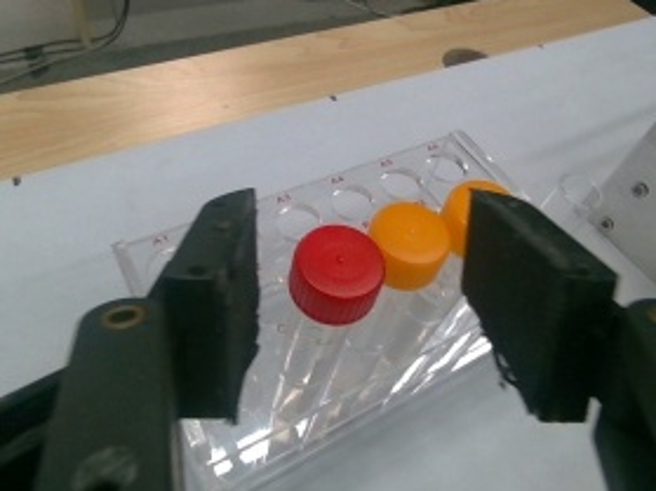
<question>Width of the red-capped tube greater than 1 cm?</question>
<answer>Yes</answer>
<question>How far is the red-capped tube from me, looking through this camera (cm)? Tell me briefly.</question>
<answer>Somewhere near 11.0 cm.</answer>
